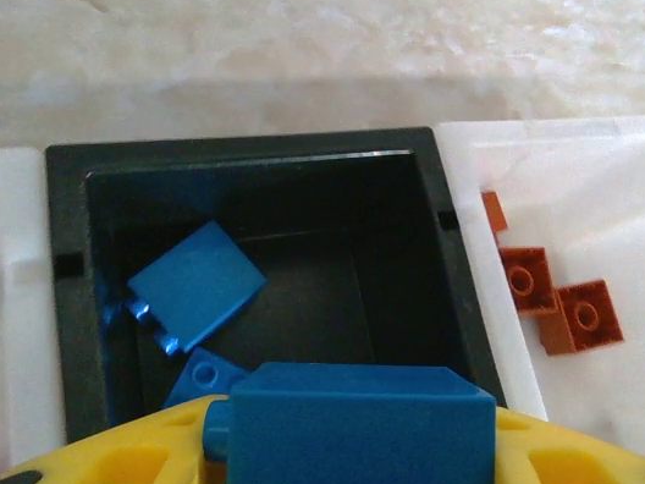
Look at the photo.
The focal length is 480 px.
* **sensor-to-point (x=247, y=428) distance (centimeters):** 7
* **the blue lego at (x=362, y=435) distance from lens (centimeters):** 6
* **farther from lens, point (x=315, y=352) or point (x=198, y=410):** point (x=315, y=352)
